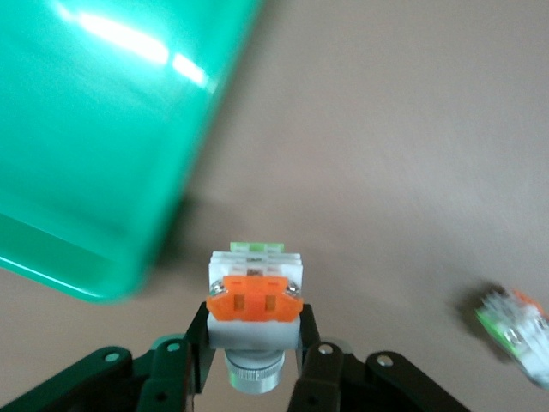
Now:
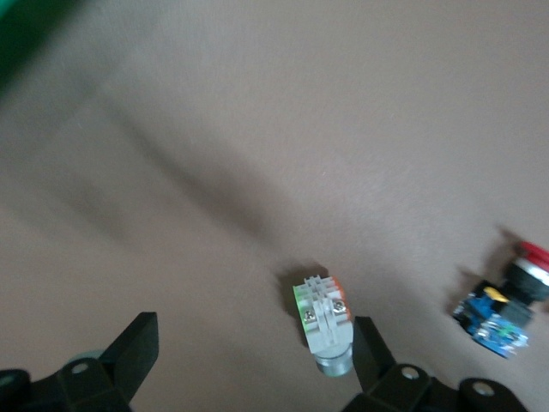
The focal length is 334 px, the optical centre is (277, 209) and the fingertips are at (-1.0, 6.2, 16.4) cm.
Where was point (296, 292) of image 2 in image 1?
[485, 318]
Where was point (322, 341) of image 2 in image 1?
[540, 361]
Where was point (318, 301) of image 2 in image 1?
[520, 325]
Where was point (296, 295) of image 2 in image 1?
[489, 322]
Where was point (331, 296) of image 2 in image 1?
[532, 316]
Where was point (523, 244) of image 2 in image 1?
out of view
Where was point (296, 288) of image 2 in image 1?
[483, 315]
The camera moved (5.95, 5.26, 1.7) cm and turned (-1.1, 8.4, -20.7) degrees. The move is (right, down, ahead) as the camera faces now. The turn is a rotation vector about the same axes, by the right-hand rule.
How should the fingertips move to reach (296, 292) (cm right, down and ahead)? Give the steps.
In image 1: (485, 318)
Lens distortion: small
With the camera's turn undone = (485, 318) rotated by (1.1, -8.4, 20.7) degrees = (377, 357)
Parallax in x = 377 - 296 = 81 px
Pixels from centre = 377 - 277 = 100 px
Depth = (focal length × move right - pixels from centre × move ahead) / parallax = (334 × 5.95 - 100 × 1.7) / 81 = (1987.3 - 170) / 81 = 1817.3 / 81 = 22.4 cm
Right of the camera = (x - centre x) × depth / focal length = (296 - 277) × 22.4 / 334 = 1.3 cm
Down from the camera = (y - centre y) × depth / focal length = (292 - 209) × 22.4 / 334 = 5.6 cm
From the fingertips = (right, down, depth) - fingertips = (1.3, 5.6, 22.4) - (-1.0, 6.2, 16.4) = (2.3, -0.6, 6.0) cm
Between the fingers? no
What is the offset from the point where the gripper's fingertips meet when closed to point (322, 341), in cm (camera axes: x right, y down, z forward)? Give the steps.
In image 1: (540, 361)
Lens distortion: small
With the camera's turn undone = (540, 361) rotated by (1.1, -8.4, 20.7) degrees = (407, 408)
Parallax in x = 407 - 322 = 85 px
Pixels from centre = 407 - 277 = 130 px
Depth = (focal length × move right - pixels from centre × move ahead) / parallax = (334 × 5.95 - 130 × 1.7) / 85 = (1987.3 - 221) / 85 = 1766.3 / 85 = 20.8 cm
Right of the camera = (x - centre x) × depth / focal length = (322 - 277) × 20.8 / 334 = 2.8 cm
Down from the camera = (y - centre y) × depth / focal length = (341 - 209) × 20.8 / 334 = 8.2 cm
From the fingertips = (right, down, depth) - fingertips = (2.8, 8.2, 20.8) - (-1.0, 6.2, 16.4) = (3.8, 2.0, 4.4) cm
Between the fingers? no
